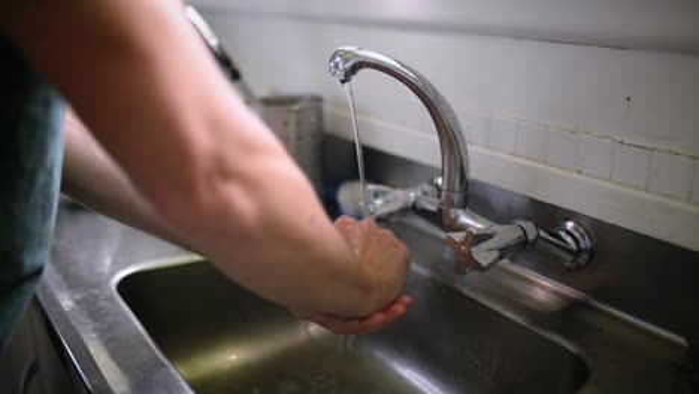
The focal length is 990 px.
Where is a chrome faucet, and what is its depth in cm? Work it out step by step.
Pixel: (457, 181)
Endpoints: (338, 49), (568, 264)
Span in pixels = √((568 - 338)² + (264 - 49)²) = 315 px
Actual span ≈ 29.9 cm
Depth = focal length × actual span / span in pixels = 990 × 29.9 / 315 = 94.0 cm
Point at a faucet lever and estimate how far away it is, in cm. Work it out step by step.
Pixel: (489, 245)
Endpoints: (456, 255), (536, 230)
Span in pixels = √((536 - 456)² + (255 - 230)²) = 84 px
Actual span ≈ 7.8 cm
Depth = focal length × actual span / span in pixels = 990 × 7.8 / 84 = 91.9 cm
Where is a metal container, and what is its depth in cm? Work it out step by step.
Pixel: (297, 130)
Endpoints: (281, 96), (320, 193)
Span in pixels = √((320 - 281)² + (193 - 96)²) = 105 px
Actual span ≈ 12.9 cm
Depth = focal length × actual span / span in pixels = 990 × 12.9 / 105 = 121.6 cm
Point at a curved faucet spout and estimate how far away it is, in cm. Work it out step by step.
Pixel: (435, 108)
Endpoints: (354, 47), (468, 187)
Span in pixels = √((468 - 354)² + (187 - 47)²) = 181 px
Actual span ≈ 16.9 cm
Depth = focal length × actual span / span in pixels = 990 × 16.9 / 181 = 92.4 cm
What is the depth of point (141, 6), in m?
0.614
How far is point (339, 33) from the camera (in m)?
1.221
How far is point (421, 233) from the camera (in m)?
1.166
